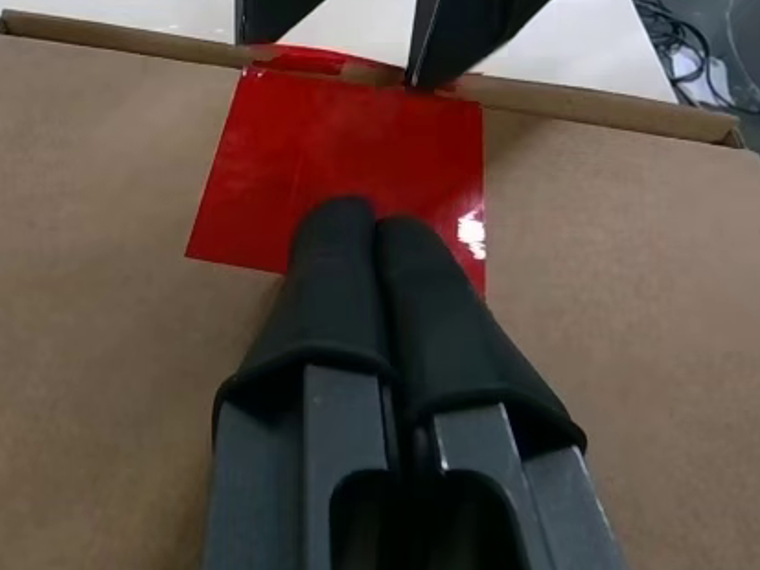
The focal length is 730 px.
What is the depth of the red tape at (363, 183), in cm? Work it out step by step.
Real size ≈ 4.5 cm
Opposite edges: (214, 161), (482, 201)
Size in pixels = sqrt((482 - 214)^2 + (201 - 161)^2) = 271 px
Distance from the camera = focal length * real size / size in pixels = 730 * 4.5 / 271 = 12.1 cm
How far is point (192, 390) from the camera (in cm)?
9.6
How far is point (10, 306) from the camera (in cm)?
10.4
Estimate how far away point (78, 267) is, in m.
0.108
